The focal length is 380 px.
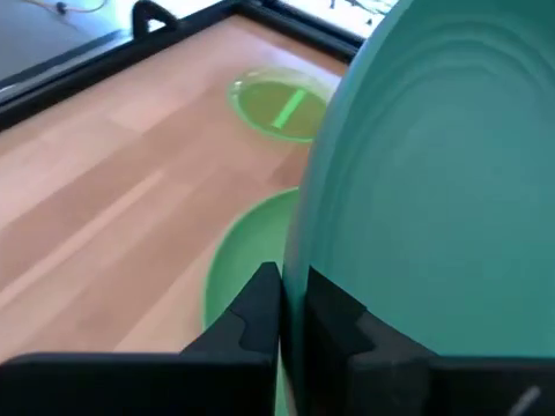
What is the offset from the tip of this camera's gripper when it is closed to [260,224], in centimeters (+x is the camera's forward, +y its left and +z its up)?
(22.5, 1.6, 0.5)

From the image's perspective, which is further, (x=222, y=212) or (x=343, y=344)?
(x=222, y=212)

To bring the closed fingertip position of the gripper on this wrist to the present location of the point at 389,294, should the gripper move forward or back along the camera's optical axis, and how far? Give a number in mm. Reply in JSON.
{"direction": "forward", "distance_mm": 25}

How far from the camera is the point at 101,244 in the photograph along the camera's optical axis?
11.97 inches

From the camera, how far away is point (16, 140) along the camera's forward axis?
0.353m

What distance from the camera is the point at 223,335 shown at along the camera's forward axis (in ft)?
0.205

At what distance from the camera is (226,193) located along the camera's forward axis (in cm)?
37.3

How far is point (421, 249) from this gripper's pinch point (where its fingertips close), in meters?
0.059

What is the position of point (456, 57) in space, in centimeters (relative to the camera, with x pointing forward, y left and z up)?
(13.7, -6.2, 5.3)

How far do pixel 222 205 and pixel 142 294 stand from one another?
11.6 centimetres

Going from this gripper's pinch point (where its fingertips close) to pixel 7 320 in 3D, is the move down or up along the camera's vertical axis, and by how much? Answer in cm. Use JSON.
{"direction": "down", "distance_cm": 6.0}

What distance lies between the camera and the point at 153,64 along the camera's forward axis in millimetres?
488

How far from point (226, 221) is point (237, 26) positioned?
40.0 centimetres

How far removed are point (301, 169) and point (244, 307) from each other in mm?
353

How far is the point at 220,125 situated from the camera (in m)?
0.438

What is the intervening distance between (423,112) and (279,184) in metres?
0.269

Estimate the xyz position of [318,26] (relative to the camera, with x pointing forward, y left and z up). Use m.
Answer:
(0.632, -0.067, 0.303)

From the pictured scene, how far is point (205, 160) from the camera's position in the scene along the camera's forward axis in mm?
396

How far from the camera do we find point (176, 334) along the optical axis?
0.895 feet

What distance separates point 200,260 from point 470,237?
8.73 inches

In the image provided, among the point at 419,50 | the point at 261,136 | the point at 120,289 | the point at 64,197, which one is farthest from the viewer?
the point at 261,136

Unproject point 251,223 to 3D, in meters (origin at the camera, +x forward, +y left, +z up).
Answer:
(0.333, 0.024, -0.014)

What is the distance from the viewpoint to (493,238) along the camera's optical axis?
0.154m

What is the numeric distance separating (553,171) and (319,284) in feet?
0.438

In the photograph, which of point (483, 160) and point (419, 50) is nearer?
point (419, 50)

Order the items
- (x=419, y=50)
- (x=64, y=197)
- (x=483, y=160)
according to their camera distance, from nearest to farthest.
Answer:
(x=419, y=50) < (x=483, y=160) < (x=64, y=197)

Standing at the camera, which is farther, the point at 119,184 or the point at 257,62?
the point at 257,62
